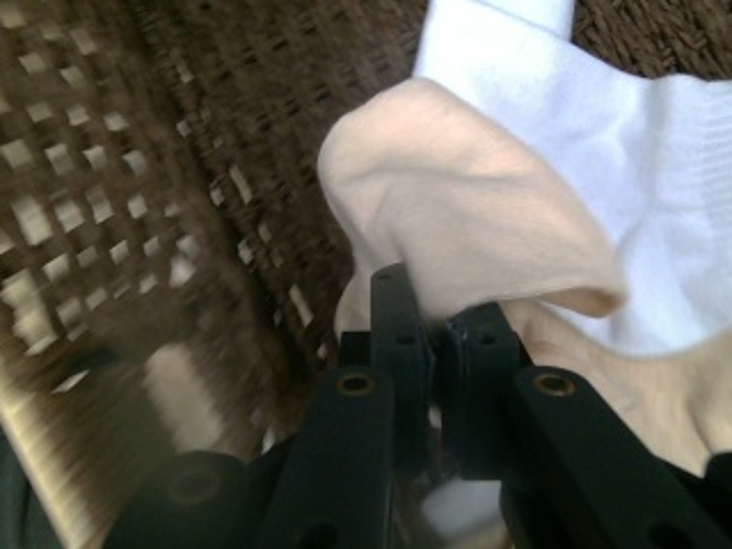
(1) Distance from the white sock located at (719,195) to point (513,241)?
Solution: 8.2 centimeters
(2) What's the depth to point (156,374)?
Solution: 12.2 centimeters
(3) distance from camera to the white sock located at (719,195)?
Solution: 14.5 centimeters
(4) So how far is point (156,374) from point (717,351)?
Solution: 15.7 centimeters
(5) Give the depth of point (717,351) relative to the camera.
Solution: 14.4 centimeters
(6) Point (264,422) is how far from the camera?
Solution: 14.8 centimeters
